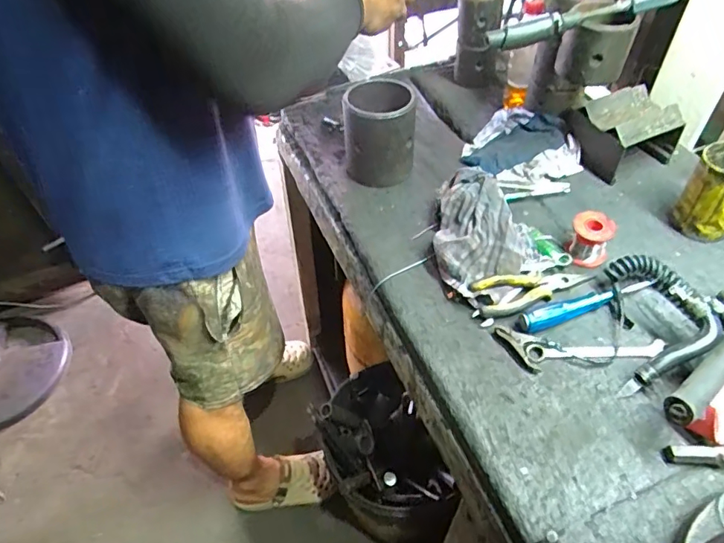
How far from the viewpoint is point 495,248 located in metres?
0.677

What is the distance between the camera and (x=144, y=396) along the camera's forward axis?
1530mm

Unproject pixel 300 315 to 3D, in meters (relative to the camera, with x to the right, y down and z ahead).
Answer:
(-0.205, 0.147, 1.669)

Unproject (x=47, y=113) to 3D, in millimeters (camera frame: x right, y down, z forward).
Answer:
(-464, -233, 743)

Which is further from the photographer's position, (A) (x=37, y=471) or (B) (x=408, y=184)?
(A) (x=37, y=471)

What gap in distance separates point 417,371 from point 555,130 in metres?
0.492

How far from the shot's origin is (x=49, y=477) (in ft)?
4.811

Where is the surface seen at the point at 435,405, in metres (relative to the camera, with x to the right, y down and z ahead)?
(0.087, 0.157, 0.592)

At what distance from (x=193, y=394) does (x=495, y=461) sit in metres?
0.609

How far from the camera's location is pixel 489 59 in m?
0.974

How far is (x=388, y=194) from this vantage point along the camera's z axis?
2.684ft

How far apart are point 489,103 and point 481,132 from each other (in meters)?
0.091

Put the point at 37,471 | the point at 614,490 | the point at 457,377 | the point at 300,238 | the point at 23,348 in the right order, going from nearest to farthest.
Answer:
the point at 614,490 < the point at 457,377 < the point at 300,238 < the point at 37,471 < the point at 23,348

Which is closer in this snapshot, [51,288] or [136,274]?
[136,274]

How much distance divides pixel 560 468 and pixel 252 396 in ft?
3.757

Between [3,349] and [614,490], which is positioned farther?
[3,349]

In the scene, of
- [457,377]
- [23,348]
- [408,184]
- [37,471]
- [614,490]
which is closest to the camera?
[614,490]

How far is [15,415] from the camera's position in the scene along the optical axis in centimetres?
151.4

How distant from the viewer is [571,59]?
0.700 m

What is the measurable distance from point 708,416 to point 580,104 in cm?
51.1

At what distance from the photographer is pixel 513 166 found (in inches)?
32.03

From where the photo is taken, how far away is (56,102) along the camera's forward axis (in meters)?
0.712

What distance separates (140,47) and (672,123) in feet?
2.448
